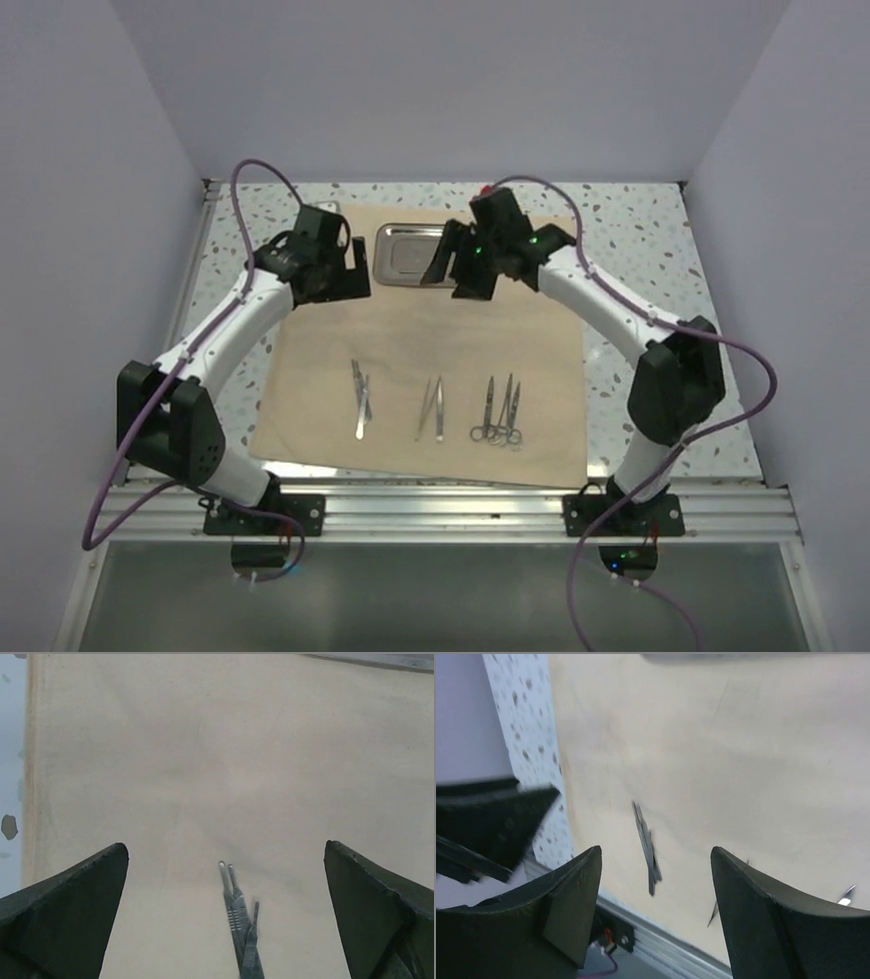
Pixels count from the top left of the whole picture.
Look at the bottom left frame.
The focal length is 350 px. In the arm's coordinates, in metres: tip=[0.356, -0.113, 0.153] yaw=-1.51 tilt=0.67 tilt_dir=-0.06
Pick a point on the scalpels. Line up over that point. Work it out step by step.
Scalpels: at (242, 933)
Going straight down, the gripper lands at: (217, 790)
Error right in the image ≈ 0.021 m
Error up in the image ≈ -0.132 m
Image right, in the arm's axes = (cos(yaw), sin(yaw)) = (cos(-1.51), sin(-1.51)) = (0.061, -0.998)
Image up, in the arm's axes = (-sin(yaw), cos(yaw)) = (0.998, 0.061)
Move = error right × image right + error up × image up = 0.021 × (0.061, -0.998) + (-0.132) × (0.998, 0.061) = (-0.130, -0.029) m
New position = tip + move = (0.356, -0.113) + (-0.130, -0.029) = (0.226, -0.142) m
Length of the move = √((-0.130)² + (-0.029)²) = 0.133 m
Already lined up (within 0.02 m)? 0.133 ≥ 0.02, so no
